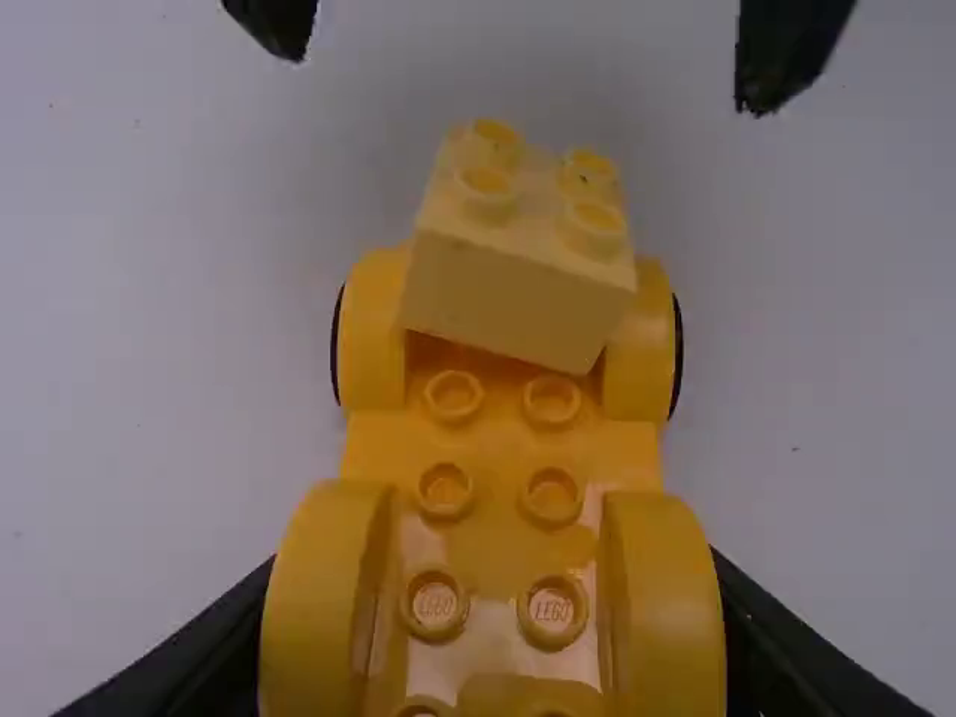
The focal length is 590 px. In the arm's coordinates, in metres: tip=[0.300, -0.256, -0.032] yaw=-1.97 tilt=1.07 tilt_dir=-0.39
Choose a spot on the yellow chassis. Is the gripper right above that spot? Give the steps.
Yellow chassis: at (501, 508)
Spot straight below the gripper: (493, 575)
Error right in the picture ≈ 0.002 m
Error up in the picture ≈ 0.006 m
Picture right, in the arm's axes = (cos(yaw), sin(yaw)) = (cos(-1.97), sin(-1.97)) = (-0.389, -0.921)
Picture up, in the arm's axes = (-sin(yaw), cos(yaw)) = (0.921, -0.389)
Move = error right × picture right + error up × picture up = 0.002 × (-0.389, -0.921) + 0.006 × (0.921, -0.389) = (0.005, -0.004) m
New position = tip + move = (0.300, -0.256) + (0.005, -0.004) = (0.305, -0.260) m
Distance to move = √(0.005² + (-0.004)²) = 0.006 m
Lined up (within 0.02 m)? 0.006 < 0.02, so yes
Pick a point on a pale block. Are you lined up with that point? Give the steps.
Pale block: at (516, 299)
Spot straight below the gripper: (493, 575)
Error right in the picture ≈ 0.005 m
Error up in the picture ≈ 0.030 m
Picture right, in the arm's axes = (cos(yaw), sin(yaw)) = (cos(-1.97), sin(-1.97)) = (-0.389, -0.921)
Picture up, in the arm's axes = (-sin(yaw), cos(yaw)) = (0.921, -0.389)
Move = error right × picture right + error up × picture up = 0.005 × (-0.389, -0.921) + 0.030 × (0.921, -0.389) = (0.026, -0.016) m
New position = tip + move = (0.300, -0.256) + (0.026, -0.016) = (0.326, -0.272) m
Distance to move = √(0.026² + (-0.016)²) = 0.031 m
Lined up (within 0.02 m)? 0.031 ≥ 0.02, so no
